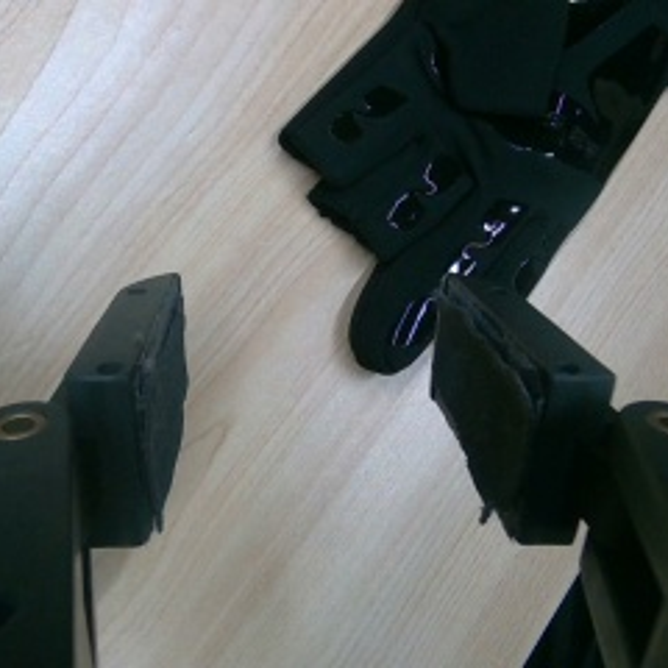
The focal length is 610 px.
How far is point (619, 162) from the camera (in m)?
0.23
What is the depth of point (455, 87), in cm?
20.6
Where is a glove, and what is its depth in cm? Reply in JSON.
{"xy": [463, 134], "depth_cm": 20.4}
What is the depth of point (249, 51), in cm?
20.9
